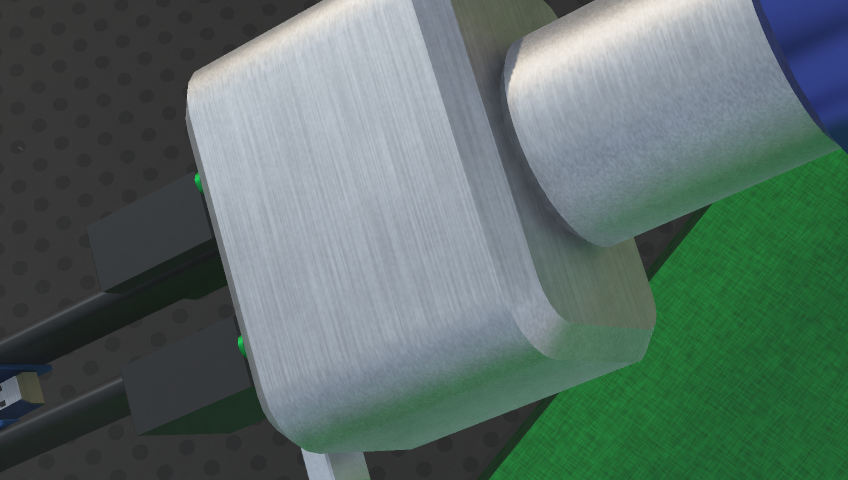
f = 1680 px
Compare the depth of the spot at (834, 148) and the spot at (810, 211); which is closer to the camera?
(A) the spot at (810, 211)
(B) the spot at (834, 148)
(B) the spot at (834, 148)
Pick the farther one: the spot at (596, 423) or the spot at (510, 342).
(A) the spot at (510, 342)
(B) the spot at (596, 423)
(B) the spot at (596, 423)
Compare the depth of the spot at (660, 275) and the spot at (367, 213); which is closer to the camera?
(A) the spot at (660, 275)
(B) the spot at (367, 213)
(B) the spot at (367, 213)
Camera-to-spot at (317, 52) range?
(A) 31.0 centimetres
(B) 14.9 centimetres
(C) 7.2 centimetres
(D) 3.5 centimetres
(A) 31.0 centimetres
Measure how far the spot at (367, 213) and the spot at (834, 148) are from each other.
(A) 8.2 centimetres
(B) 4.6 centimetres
(A) 8.2 centimetres
